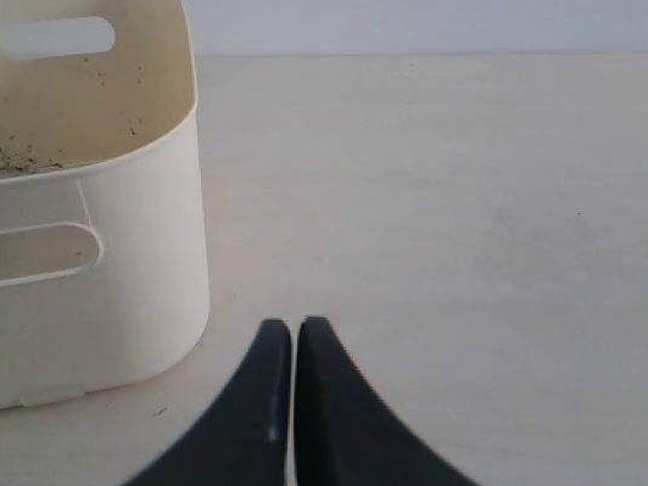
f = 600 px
the spot at [130, 137] distance from lens: 19 inches
the cream bin seen at [143, 252] observed depth: 10 inches
depth excess of the spot at [325, 35] over the spot at [446, 352]: 11 inches
depth of the spot at [17, 3]: 16 inches
camera range to the spot at [507, 83]: 23 inches
dist the spot at [375, 178] to the cream bin seen at [143, 252]: 10 inches
farther from lens, the spot at [512, 450] or the spot at [375, 178]: the spot at [375, 178]
3D dist the spot at [17, 3] to the spot at [446, 352]: 14 inches
